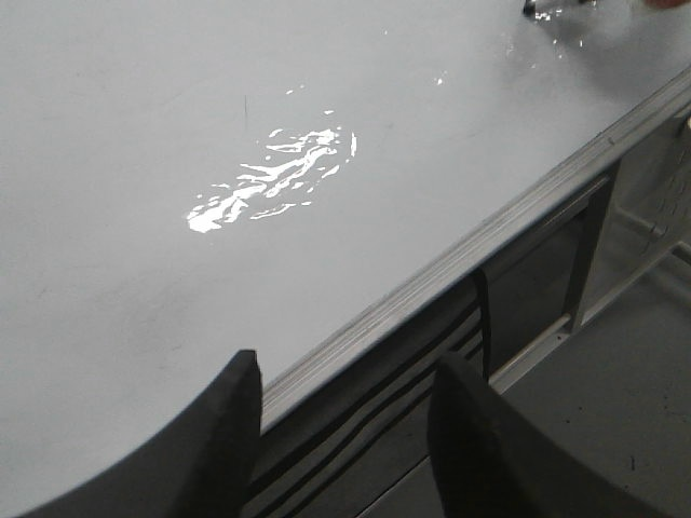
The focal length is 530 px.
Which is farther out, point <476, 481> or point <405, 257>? point <405, 257>
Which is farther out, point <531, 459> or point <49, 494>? point <49, 494>
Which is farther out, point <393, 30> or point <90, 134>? point <393, 30>
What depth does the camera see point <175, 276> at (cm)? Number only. 26.2
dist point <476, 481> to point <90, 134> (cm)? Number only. 22.5
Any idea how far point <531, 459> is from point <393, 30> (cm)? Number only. 25.9
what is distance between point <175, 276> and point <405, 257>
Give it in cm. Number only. 12.7
